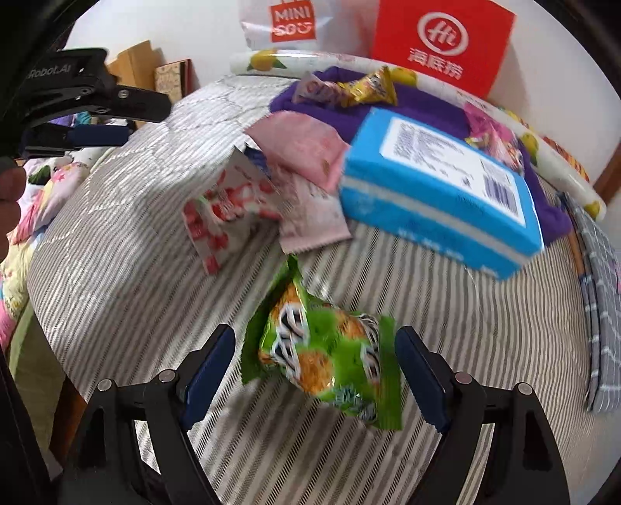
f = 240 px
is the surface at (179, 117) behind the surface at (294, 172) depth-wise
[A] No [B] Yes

[B]

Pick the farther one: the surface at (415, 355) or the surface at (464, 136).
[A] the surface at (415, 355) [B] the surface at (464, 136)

[B]

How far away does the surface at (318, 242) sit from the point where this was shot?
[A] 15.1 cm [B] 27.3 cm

[A]

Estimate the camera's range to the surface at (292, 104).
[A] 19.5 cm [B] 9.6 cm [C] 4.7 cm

[A]

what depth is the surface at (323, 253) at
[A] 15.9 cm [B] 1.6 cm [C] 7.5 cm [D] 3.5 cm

[A]

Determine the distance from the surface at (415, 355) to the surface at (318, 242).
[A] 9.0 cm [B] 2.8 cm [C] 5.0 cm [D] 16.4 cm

[A]

